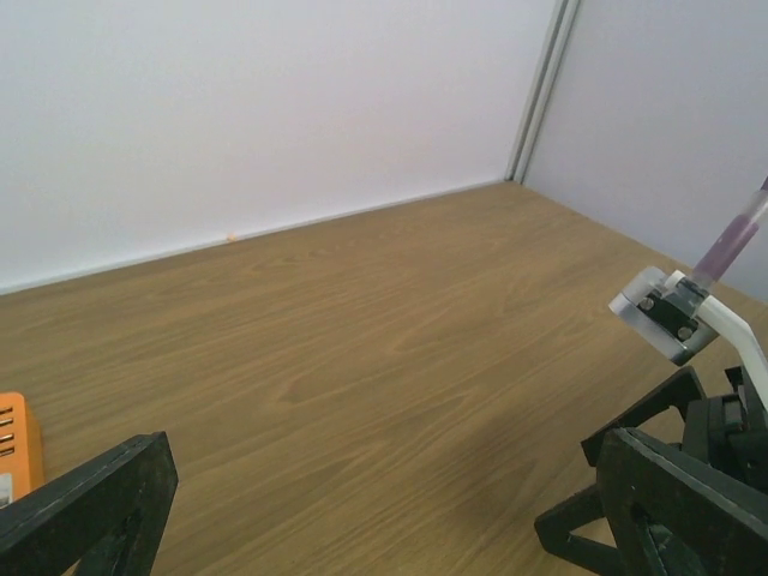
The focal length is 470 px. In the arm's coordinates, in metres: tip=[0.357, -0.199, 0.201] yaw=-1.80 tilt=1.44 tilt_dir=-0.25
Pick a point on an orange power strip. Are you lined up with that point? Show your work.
Orange power strip: at (19, 431)
Spot straight below the gripper: below the image
Error right in the image ~ -0.187 m
Error up in the image ~ 0.116 m
Image right, in the arm's axes = (cos(yaw), sin(yaw)) = (cos(-1.80), sin(-1.80)) = (-0.227, -0.974)
Image up, in the arm's axes = (-sin(yaw), cos(yaw)) = (0.974, -0.227)
Move = error right * image right + error up * image up = -0.187 * (-0.227, -0.974) + 0.116 * (0.974, -0.227) = (0.155, 0.156) m
New position = tip + move = (0.357, -0.199) + (0.155, 0.156) = (0.512, -0.043) m
Distance to move = sqrt(0.155**2 + 0.156**2) = 0.220 m
Lined up (within 0.02 m)? 0.220 >= 0.02, so no
